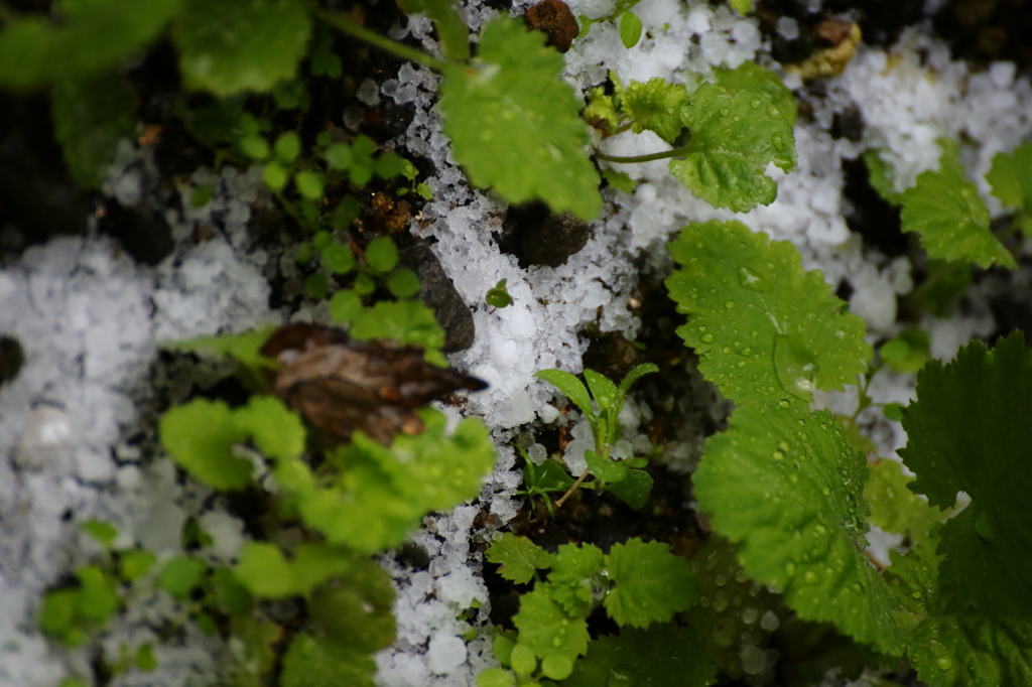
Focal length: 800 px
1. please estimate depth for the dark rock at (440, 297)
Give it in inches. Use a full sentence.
The camera is separated from the dark rock at (440, 297) by 5.9 inches.
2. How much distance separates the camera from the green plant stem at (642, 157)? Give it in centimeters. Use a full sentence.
The green plant stem at (642, 157) sits 17.2 centimeters from the camera.
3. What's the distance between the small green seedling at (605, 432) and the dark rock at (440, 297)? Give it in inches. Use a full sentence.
The distance of the small green seedling at (605, 432) from the dark rock at (440, 297) is about 1.7 inches.
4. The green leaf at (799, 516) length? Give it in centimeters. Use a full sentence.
Tip to tip, the green leaf at (799, 516) measures about 5.0 centimeters.
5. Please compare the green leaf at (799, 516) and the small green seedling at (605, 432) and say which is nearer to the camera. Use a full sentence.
Between the green leaf at (799, 516) and the small green seedling at (605, 432), the lens is nearest to the green leaf.
